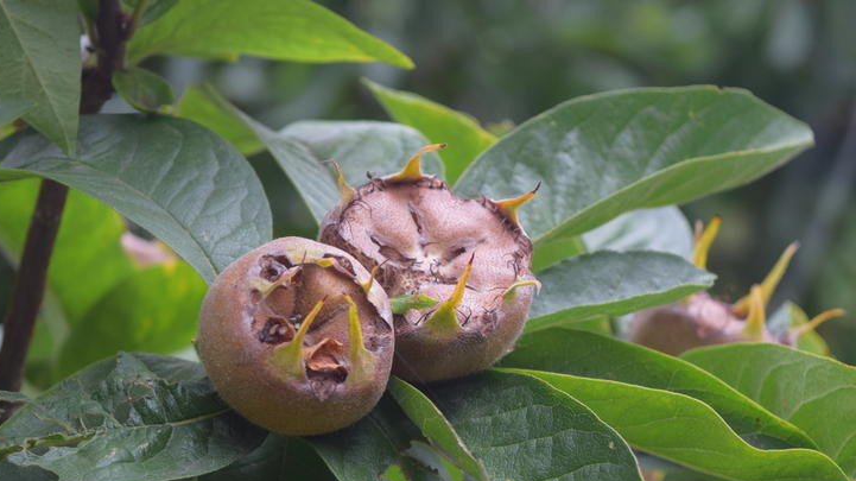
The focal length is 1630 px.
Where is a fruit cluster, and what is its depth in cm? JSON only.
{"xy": [349, 292], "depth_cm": 25.5}
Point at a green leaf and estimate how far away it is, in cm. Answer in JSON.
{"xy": [632, 153], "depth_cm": 32.5}
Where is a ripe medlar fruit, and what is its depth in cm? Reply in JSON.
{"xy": [438, 269], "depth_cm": 26.9}
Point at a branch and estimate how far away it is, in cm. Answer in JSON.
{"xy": [27, 290], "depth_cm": 32.8}
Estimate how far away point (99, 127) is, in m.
0.31
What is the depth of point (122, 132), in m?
0.30
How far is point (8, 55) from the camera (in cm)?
28.1
